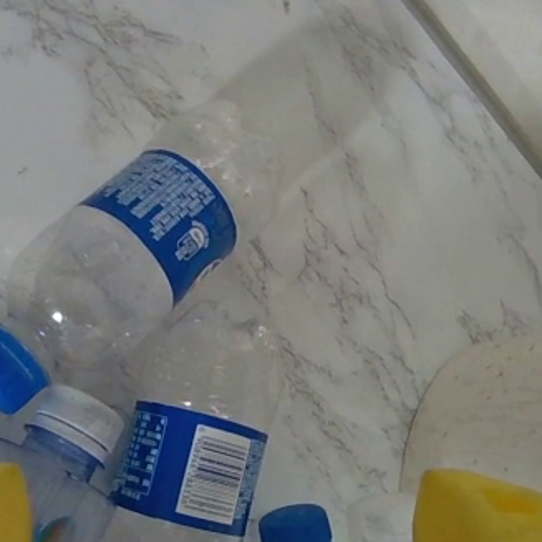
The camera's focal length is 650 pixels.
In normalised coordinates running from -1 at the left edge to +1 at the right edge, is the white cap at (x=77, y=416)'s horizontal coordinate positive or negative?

negative

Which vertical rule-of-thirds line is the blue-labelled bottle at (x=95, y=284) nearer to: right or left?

left

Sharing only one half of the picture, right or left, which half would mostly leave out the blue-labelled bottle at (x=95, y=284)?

right

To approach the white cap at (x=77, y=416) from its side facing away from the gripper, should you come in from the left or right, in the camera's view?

left

